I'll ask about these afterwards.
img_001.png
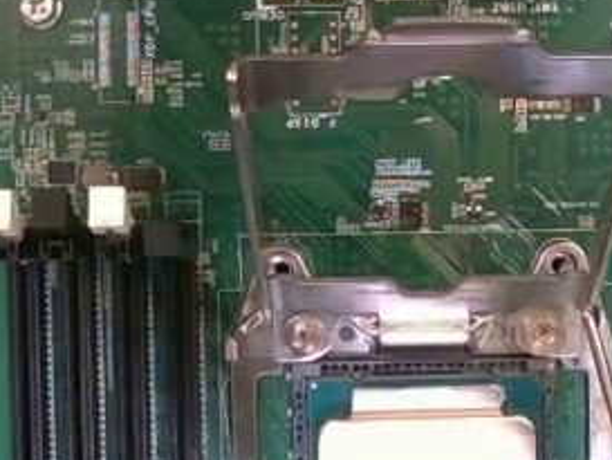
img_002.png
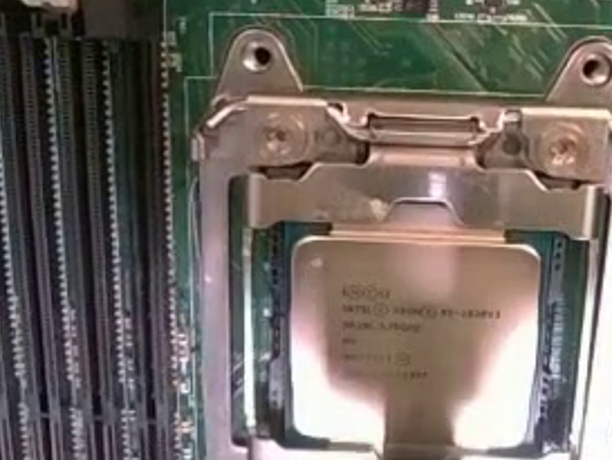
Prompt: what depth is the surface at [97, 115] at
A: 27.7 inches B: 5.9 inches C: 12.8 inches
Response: B

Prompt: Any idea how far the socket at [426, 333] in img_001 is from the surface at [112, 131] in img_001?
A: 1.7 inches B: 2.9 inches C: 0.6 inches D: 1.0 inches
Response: B

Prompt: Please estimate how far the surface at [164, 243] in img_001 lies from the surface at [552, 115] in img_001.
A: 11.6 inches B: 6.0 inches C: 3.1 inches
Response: C

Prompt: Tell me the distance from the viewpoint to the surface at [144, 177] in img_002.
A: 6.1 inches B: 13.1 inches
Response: A

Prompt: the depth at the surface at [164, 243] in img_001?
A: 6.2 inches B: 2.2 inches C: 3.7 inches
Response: A

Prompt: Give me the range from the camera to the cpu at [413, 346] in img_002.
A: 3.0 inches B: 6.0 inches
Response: B

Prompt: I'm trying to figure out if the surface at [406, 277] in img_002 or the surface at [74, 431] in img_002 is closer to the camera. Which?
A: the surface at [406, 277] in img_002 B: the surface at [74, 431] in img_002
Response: A

